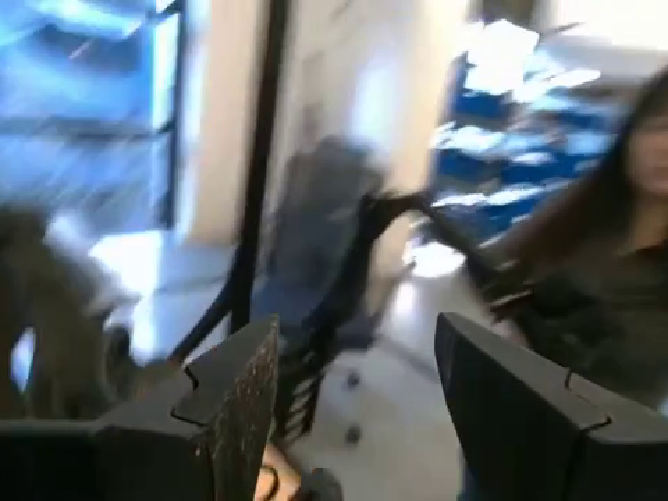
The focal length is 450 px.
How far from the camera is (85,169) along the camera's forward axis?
2828 mm

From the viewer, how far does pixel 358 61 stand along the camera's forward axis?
3309 mm

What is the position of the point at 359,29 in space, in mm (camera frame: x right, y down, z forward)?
(177, -1566, 3219)

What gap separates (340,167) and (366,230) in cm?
139.0

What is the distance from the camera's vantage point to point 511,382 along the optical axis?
73 mm

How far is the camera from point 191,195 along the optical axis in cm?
326.7

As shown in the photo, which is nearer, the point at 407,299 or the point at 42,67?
the point at 42,67

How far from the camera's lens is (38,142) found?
260.6 centimetres

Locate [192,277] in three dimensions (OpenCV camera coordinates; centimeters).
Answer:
(-97.5, 18.7, 303.9)

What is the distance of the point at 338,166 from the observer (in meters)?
2.182

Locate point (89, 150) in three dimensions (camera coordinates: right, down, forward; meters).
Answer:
(-1.575, -0.641, 2.795)

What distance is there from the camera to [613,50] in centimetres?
338.2

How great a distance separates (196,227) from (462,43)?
2383mm

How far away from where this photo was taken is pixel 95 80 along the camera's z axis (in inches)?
103.12

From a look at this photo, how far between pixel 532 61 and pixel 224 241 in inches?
105.93

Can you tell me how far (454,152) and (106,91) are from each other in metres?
2.536

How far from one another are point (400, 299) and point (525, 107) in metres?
1.764

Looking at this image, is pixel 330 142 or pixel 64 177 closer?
pixel 64 177

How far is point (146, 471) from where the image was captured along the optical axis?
4.1 cm

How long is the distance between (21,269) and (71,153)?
2.843 meters
